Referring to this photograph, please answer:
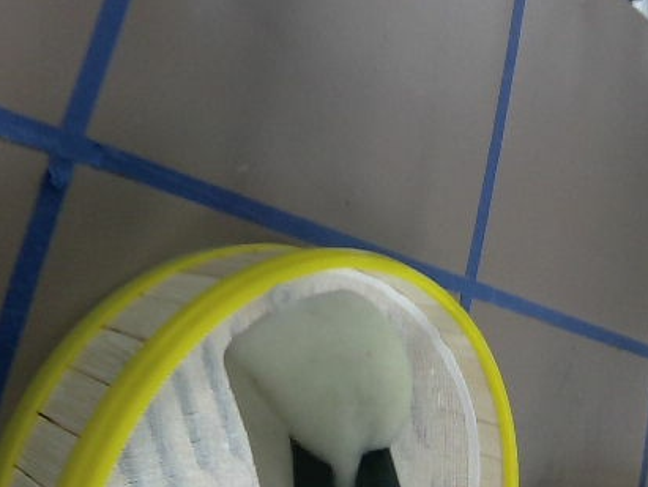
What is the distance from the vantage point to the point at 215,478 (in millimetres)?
284

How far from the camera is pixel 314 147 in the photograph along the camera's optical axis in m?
0.342

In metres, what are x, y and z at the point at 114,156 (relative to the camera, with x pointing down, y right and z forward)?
(-0.034, -0.081, 0.277)

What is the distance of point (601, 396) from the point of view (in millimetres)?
515

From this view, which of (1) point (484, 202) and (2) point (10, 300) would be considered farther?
(1) point (484, 202)

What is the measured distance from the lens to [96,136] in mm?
272

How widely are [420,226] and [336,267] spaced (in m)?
0.127

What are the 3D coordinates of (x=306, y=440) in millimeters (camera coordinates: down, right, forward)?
(41, -4, 153)

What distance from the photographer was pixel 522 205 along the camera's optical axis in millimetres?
448

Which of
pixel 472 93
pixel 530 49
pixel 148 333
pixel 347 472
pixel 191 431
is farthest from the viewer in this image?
pixel 530 49

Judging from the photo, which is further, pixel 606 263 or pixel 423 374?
pixel 606 263

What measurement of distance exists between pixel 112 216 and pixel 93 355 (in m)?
0.057

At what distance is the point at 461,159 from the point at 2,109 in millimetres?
249

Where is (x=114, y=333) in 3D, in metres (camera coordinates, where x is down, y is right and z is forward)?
(0.031, -0.073, 0.252)

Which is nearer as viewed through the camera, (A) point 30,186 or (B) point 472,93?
(A) point 30,186

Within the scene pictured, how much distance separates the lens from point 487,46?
42.3cm

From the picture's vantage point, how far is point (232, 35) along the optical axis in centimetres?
31.0

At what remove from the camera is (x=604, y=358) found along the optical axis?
51.5cm

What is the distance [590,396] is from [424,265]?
0.191 meters

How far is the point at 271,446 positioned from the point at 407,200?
0.772 ft

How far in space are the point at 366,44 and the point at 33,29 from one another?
0.166 meters

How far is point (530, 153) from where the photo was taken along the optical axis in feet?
1.486

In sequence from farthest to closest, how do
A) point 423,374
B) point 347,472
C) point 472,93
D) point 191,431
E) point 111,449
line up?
1. point 472,93
2. point 423,374
3. point 191,431
4. point 111,449
5. point 347,472
